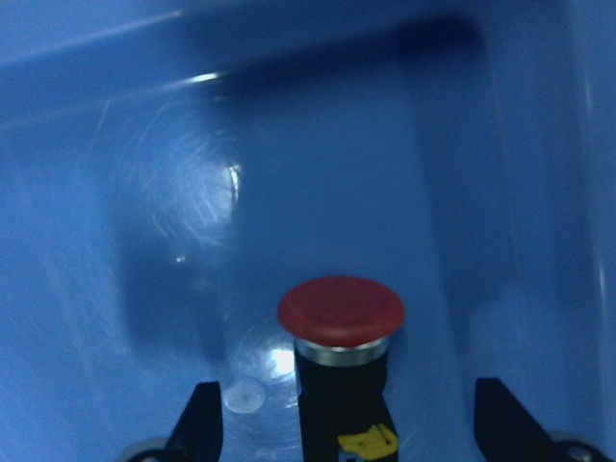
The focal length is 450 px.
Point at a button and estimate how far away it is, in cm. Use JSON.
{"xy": [342, 310], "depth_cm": 14.6}
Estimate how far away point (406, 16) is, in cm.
14.2
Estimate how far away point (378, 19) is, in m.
0.142
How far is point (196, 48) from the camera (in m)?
0.141
